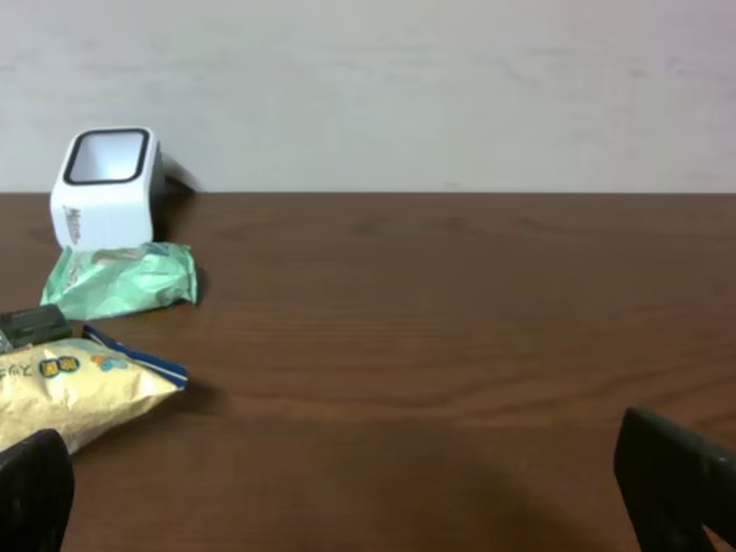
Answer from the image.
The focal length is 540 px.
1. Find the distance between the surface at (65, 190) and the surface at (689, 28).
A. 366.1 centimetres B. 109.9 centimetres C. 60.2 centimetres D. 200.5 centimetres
C.
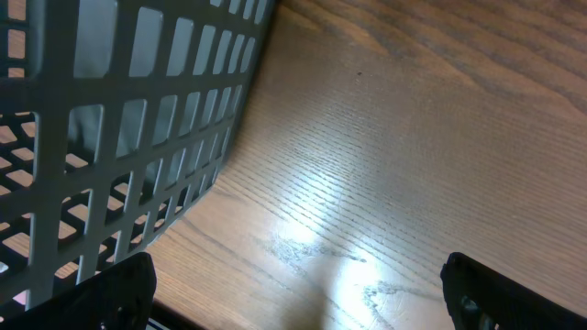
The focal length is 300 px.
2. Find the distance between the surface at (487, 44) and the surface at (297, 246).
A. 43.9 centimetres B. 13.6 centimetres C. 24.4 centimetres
C.
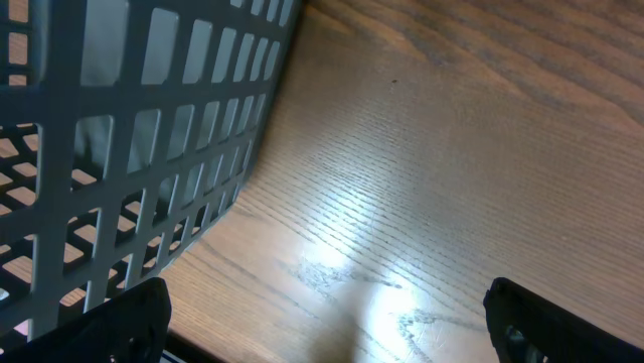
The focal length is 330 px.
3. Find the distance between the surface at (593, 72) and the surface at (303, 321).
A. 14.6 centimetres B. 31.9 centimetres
B.
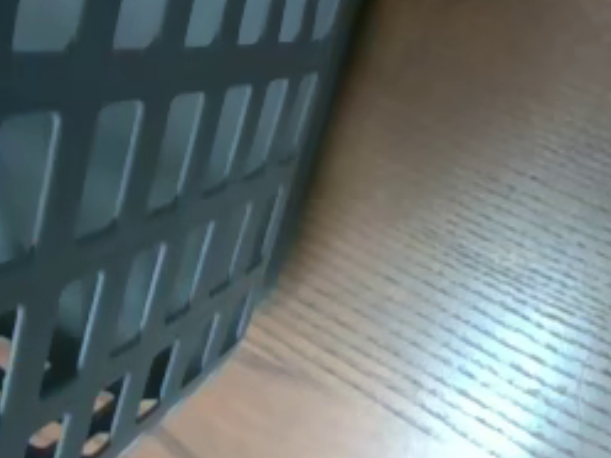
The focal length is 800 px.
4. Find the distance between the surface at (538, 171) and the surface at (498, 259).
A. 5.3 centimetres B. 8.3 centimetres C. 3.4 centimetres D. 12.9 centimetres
C.
